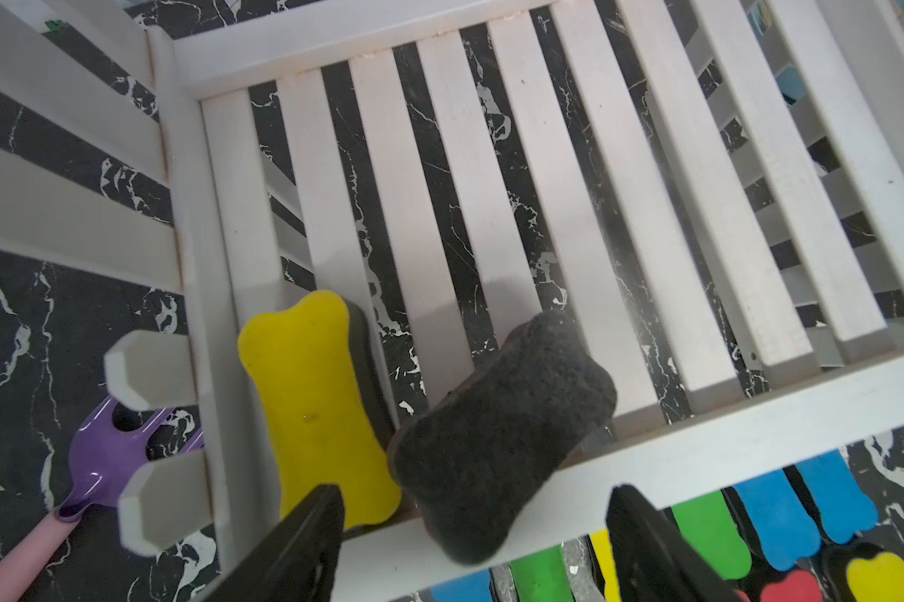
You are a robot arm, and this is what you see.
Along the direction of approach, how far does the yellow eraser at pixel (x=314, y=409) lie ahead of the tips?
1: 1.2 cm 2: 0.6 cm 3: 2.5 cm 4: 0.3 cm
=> 3
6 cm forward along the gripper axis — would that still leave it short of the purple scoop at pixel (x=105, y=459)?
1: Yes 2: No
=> 1
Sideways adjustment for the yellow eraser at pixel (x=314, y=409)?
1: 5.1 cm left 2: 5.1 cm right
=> 1
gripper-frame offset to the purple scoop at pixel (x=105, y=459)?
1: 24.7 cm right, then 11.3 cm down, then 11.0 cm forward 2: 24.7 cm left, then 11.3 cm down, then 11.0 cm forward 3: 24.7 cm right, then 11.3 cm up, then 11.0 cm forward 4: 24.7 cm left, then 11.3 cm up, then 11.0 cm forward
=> 2
